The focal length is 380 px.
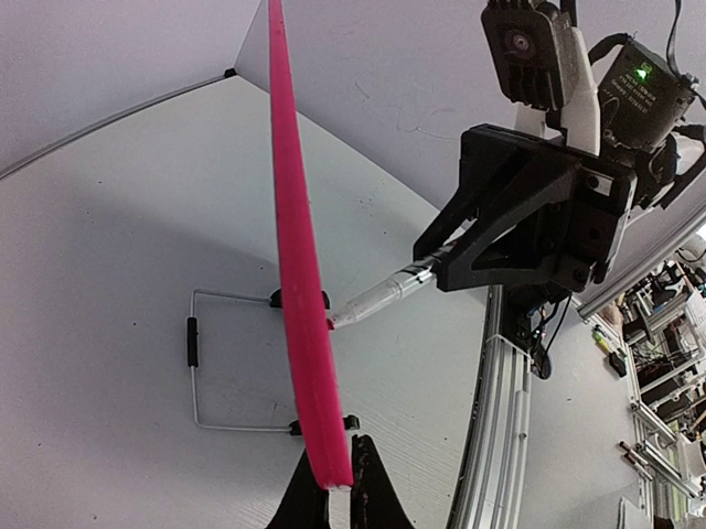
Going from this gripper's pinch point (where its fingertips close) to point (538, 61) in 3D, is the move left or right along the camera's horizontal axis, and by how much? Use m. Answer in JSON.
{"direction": "right", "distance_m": 0.081}

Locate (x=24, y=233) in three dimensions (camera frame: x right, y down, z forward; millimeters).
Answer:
(-375, -29, 330)

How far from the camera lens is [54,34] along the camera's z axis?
1.043 feet

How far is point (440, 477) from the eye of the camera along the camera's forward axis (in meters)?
0.395

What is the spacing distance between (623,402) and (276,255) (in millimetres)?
863

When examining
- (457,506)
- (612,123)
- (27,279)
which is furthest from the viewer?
(457,506)

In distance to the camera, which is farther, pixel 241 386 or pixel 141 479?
pixel 241 386

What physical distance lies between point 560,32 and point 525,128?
0.072m

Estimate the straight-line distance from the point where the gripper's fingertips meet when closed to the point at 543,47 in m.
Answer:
0.161

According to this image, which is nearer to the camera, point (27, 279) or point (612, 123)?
point (612, 123)

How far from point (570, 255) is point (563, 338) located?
67.0 cm

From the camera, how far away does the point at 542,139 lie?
0.574 feet

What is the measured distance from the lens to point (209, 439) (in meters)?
0.313

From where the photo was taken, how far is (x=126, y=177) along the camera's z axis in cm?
45.4

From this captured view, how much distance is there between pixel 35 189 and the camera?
1.211 feet

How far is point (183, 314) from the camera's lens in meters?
0.381

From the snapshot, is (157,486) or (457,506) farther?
(457,506)

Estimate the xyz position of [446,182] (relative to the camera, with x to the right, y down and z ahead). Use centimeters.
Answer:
(22.0, -16.2, 77.6)

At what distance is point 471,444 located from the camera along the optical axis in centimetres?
44.5

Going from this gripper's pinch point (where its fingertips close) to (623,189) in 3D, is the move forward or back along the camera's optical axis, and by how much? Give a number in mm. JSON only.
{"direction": "forward", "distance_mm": 47}

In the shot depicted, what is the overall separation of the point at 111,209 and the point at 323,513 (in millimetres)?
470

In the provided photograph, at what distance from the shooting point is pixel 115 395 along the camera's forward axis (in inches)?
11.54

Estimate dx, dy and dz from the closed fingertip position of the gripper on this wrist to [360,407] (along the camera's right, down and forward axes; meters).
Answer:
(0.019, 0.121, 0.319)

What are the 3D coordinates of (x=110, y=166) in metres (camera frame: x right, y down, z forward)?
(-0.331, -0.129, 0.453)

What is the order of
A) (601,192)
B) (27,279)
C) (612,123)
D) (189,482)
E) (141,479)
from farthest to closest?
1. (27,279)
2. (189,482)
3. (141,479)
4. (612,123)
5. (601,192)

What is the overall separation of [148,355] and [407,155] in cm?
63.6

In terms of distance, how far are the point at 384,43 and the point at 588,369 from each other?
819mm
